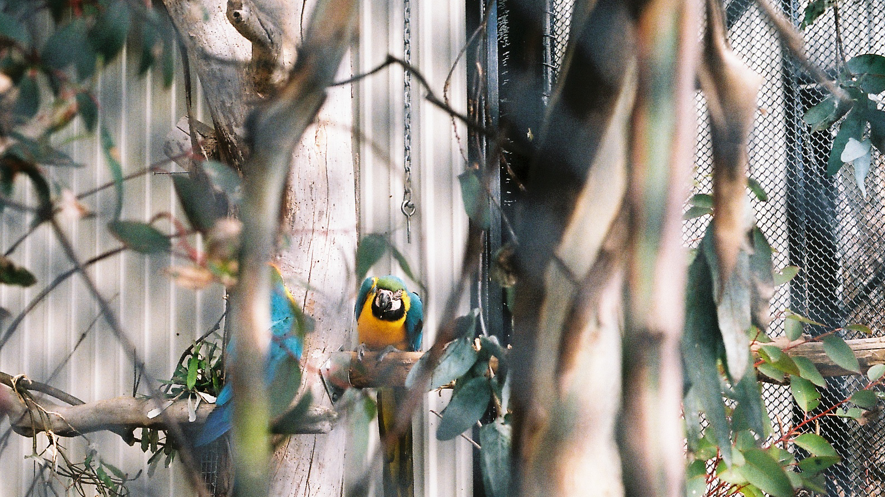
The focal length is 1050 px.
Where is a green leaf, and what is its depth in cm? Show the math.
Position in the image: (705, 351)
Endpoints: (701, 246), (727, 461)
Apparent size = √((727 - 701)² + (461 - 246)²) = 217 px
True size ≈ 23.8 cm
Distance = focal length · true size / apparent size = 1050 · 23.8 / 217 = 115.2 cm
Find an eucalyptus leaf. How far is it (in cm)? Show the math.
Position in the image: (465, 408)
Endpoints: (440, 439), (487, 380)
Apparent size = √((487 - 440)² + (439 - 380)²) = 75 px
True size ≈ 11.7 cm
Distance = focal length · true size / apparent size = 1050 · 11.7 / 75 = 163.8 cm
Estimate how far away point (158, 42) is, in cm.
121.0
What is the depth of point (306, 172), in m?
2.394
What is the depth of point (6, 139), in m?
1.150
